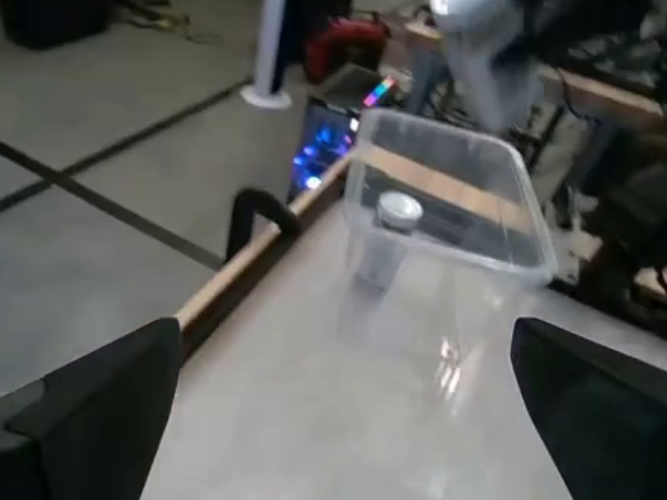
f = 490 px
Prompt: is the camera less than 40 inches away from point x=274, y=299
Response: yes

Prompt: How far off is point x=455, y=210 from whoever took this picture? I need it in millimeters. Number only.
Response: 591

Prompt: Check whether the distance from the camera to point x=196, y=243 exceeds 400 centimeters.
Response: no

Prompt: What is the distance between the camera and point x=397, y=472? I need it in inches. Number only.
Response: 15.9

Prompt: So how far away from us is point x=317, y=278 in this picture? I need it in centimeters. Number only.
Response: 56.4

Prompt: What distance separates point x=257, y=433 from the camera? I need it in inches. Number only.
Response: 15.8

